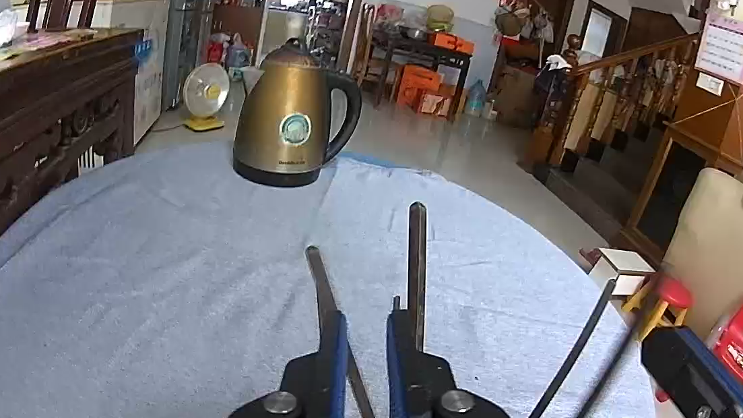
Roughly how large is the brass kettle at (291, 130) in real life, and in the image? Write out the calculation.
Physical span ≈ 20.9 cm
Edges: (267, 185), (321, 67)
Span in the image = √((321 - 267)² + (185 - 67)²) = 130 px
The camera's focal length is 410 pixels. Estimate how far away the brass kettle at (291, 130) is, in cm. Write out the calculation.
Distance from the camera = focal length · physical span / span in the image = 410 · 20.9 / 130 = 65.9 cm
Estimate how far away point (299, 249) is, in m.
0.520
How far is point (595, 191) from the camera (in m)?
2.693
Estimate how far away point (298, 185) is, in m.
0.680
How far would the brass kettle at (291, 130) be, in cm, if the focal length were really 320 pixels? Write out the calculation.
Distance from the camera = focal length · physical span / span in the image = 320 · 20.9 / 130 = 51.4 cm
